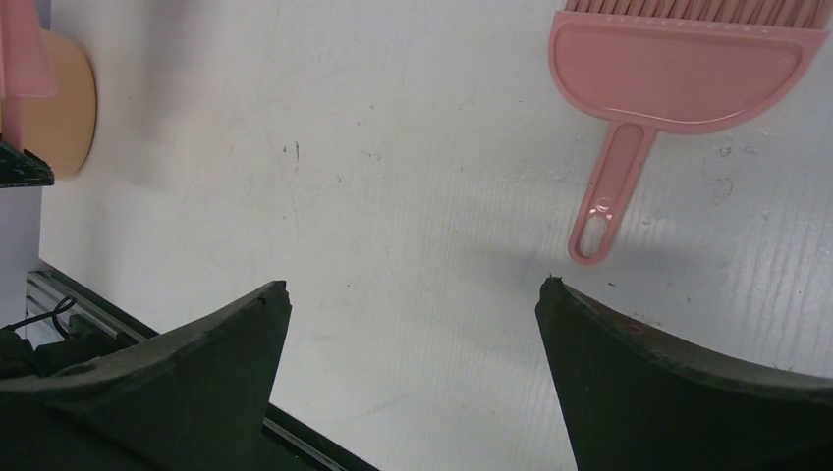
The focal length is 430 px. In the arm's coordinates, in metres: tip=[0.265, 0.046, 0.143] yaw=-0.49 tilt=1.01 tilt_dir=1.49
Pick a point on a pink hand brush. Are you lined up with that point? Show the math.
Pink hand brush: at (675, 66)
Going straight down, the gripper lands at: (530, 268)
Gap right in the picture ≈ 0.078 m
Gap up in the picture ≈ 0.105 m
Picture right, in the arm's axes = (cos(yaw), sin(yaw)) = (cos(-0.49), sin(-0.49)) = (0.882, -0.471)
Picture up, in the arm's axes = (-sin(yaw), cos(yaw)) = (0.471, 0.882)
Move = gap right × picture right + gap up × picture up = 0.078 × (0.882, -0.471) + 0.105 × (0.471, 0.882) = (0.118, 0.056) m
Target = tip + move = (0.265, 0.046) + (0.118, 0.056) = (0.383, 0.102) m
Length of the move = √(0.118² + 0.056²) = 0.131 m
Lined up (within 0.02 m)? 0.131 ≥ 0.02, so no
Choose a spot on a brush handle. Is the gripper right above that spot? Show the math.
Brush handle: at (629, 139)
Going straight down, the gripper lands at: (530, 268)
Gap right in the picture ≈ 0.056 m
Gap up in the picture ≈ 0.071 m
Picture right, in the arm's axes = (cos(yaw), sin(yaw)) = (cos(-0.49), sin(-0.49)) = (0.882, -0.471)
Picture up, in the arm's axes = (-sin(yaw), cos(yaw)) = (0.471, 0.882)
Move = gap right × picture right + gap up × picture up = 0.056 × (0.882, -0.471) + 0.071 × (0.471, 0.882) = (0.083, 0.036) m
Target = tip + move = (0.265, 0.046) + (0.083, 0.036) = (0.348, 0.082) m
Length of the move = √(0.083² + 0.036²) = 0.090 m
Lined up (within 0.02 m)? 0.090 ≥ 0.02, so no
